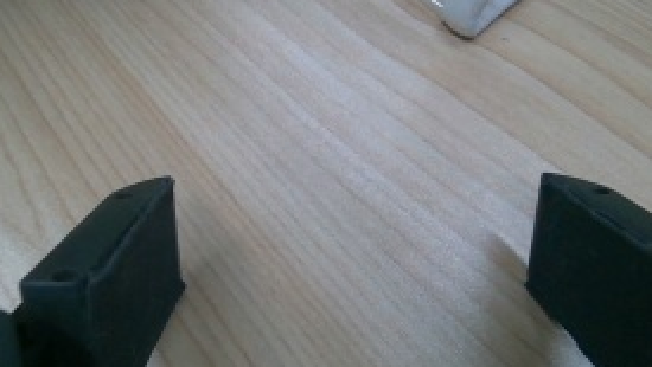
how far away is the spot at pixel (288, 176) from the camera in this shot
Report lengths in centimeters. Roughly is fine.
approx. 12 cm
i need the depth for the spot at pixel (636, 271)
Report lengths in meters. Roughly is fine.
approx. 0.07 m
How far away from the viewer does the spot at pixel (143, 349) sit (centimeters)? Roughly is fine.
approx. 7 cm
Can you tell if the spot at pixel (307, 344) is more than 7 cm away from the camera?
yes
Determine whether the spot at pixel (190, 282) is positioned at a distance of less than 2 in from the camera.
no
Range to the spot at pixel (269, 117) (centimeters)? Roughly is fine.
approx. 12 cm
